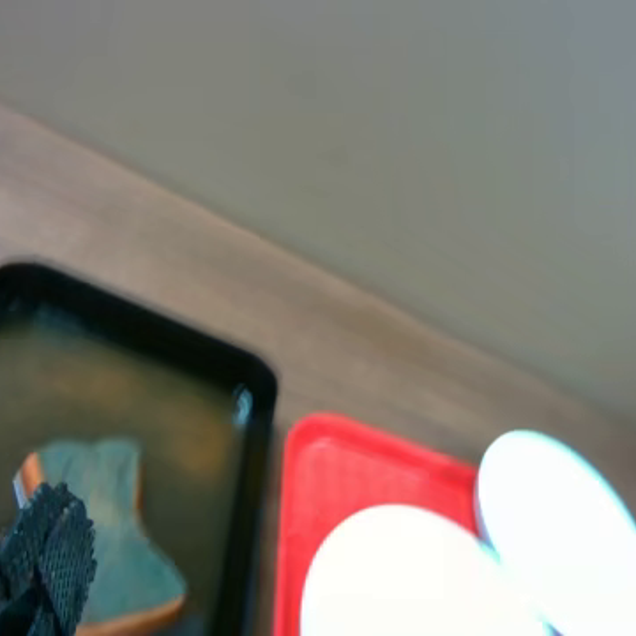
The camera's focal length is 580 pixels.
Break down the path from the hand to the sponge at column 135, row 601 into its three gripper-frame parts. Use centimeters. 10.4 cm to the left, 14.8 cm down and 9.8 cm forward from the fingertips.
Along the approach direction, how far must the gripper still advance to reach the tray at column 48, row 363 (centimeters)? I'd say 22.9 cm.
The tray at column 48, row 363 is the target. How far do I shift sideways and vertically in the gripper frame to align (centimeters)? To line the gripper up with the tray at column 48, row 363 in its own frame, it should move 19.9 cm to the left and 10.5 cm down.
